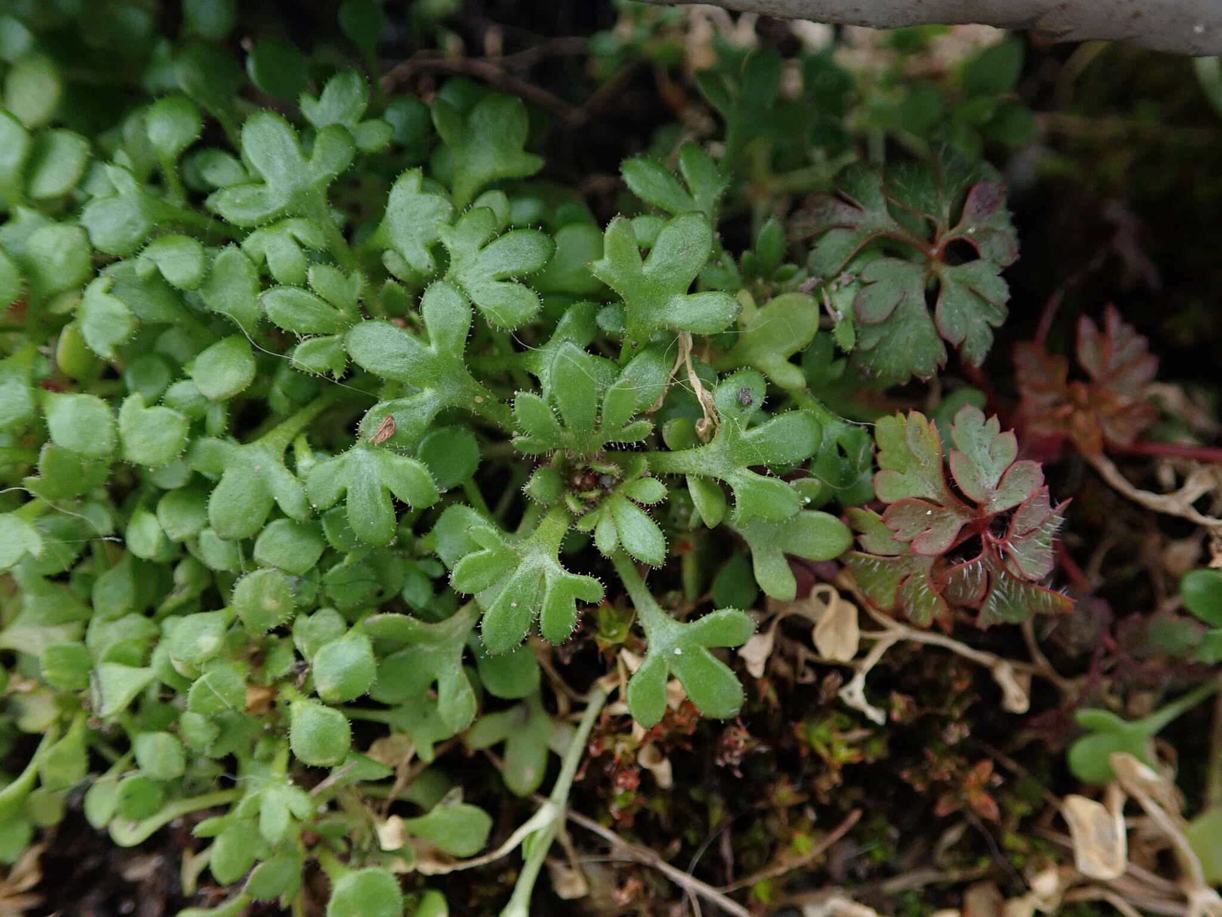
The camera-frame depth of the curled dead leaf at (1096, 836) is 11 cm.
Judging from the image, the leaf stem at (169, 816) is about 1 cm long.
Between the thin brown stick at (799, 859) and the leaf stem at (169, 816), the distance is 5 cm.
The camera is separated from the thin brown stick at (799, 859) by 11 cm.
